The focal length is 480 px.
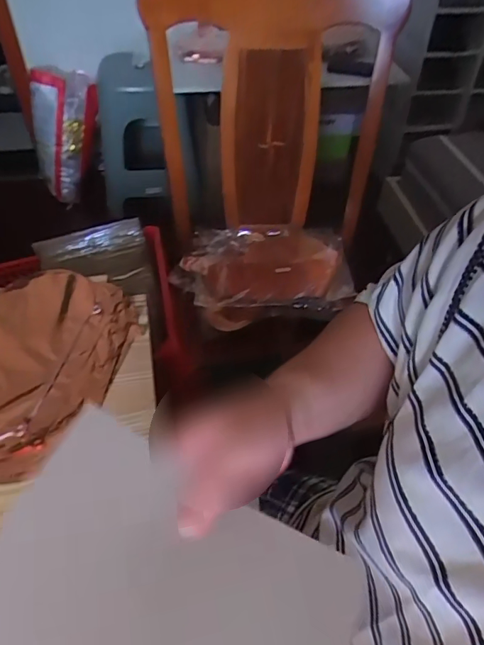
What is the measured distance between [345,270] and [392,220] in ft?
4.019

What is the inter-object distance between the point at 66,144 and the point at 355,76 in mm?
1351

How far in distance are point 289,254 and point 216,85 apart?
1152mm

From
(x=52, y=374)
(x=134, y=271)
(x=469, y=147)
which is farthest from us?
(x=469, y=147)

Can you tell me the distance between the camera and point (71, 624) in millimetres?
258

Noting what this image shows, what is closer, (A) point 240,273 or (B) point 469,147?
(A) point 240,273

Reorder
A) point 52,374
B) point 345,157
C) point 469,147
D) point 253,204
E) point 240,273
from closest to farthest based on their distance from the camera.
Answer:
point 52,374, point 240,273, point 253,204, point 469,147, point 345,157

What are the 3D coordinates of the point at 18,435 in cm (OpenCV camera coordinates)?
(-19.6, 9.9, 41.8)

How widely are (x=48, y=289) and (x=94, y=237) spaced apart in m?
0.437

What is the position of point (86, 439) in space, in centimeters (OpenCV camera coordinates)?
(-9.2, 6.9, 28.3)

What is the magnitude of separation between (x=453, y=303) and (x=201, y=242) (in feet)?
2.723

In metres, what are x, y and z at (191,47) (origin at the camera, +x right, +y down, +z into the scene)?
(-0.212, -1.149, 1.986)

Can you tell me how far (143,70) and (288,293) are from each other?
65.01 inches

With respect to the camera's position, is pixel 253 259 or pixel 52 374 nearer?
pixel 52 374

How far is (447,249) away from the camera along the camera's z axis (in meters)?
0.306

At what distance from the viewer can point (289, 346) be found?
87.1 centimetres

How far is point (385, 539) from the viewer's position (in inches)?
11.45

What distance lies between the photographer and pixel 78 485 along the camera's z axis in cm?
28.1

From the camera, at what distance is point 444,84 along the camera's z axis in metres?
2.401

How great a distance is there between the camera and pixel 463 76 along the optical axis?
2.419 meters

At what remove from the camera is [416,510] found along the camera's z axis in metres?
0.271

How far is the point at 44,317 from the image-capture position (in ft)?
1.746
